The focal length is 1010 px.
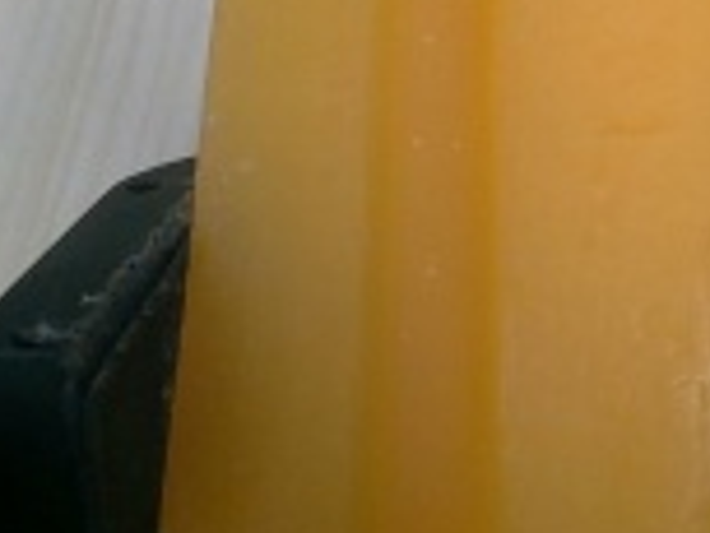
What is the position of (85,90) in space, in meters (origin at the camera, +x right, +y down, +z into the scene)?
(-0.056, -0.038, 0.221)

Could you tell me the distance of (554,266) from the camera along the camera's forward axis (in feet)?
0.252

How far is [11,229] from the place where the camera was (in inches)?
8.71

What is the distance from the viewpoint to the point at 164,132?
21.6cm

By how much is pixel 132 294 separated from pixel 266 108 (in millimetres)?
19

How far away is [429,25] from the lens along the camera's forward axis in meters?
0.082

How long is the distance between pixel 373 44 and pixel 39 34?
0.528 feet

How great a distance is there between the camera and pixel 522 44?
0.080 meters

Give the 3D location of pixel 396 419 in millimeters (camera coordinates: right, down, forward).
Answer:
(3, 11, 78)

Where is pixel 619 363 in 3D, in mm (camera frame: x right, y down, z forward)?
(20, 7, 75)

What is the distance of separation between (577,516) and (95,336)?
0.036 m

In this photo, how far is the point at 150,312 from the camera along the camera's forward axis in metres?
0.079

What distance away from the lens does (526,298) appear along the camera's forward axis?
77mm

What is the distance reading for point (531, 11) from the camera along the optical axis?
0.263ft

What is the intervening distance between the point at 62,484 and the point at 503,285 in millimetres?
33

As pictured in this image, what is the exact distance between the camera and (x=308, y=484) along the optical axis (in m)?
0.078

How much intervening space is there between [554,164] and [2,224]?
0.554 feet

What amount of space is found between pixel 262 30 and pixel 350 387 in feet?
0.100
